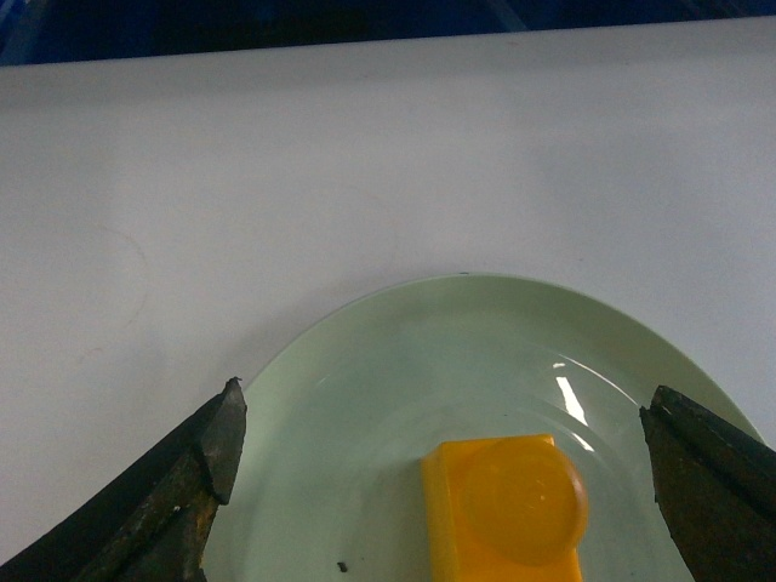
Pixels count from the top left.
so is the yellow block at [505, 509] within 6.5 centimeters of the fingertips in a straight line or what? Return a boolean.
true
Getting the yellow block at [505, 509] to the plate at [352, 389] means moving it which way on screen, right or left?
left
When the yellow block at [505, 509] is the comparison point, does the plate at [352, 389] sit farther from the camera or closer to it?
farther
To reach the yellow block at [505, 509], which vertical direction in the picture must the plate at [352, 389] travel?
down
